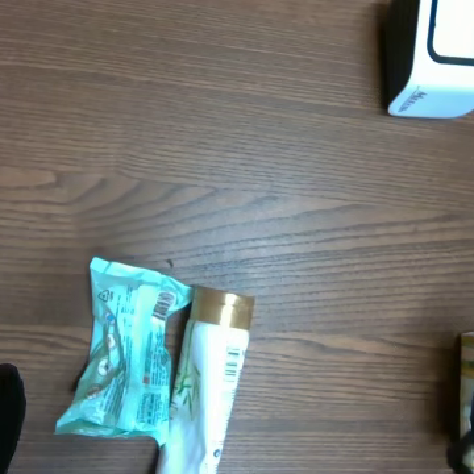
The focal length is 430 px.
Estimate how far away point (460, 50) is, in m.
0.353
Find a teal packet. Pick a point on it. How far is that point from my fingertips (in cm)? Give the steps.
Where the fingertips would meet: pixel (237, 389), depth: about 9.5 cm
Teal packet: pixel (117, 408), depth: about 30.4 cm
Ahead = object depth - fingertip depth = 30.4 - 9.5 = 20.9 cm
Right of the fingertips: about -8.8 cm
Down from the fingertips: about 8.8 cm
Total distance = sqrt(ahead^2 + right^2 + down^2) = sqrt(20.9^2 + (-8.8)^2 + 8.8^2) = 24.3 cm
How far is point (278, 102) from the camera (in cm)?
38.8
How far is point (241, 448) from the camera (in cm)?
35.0
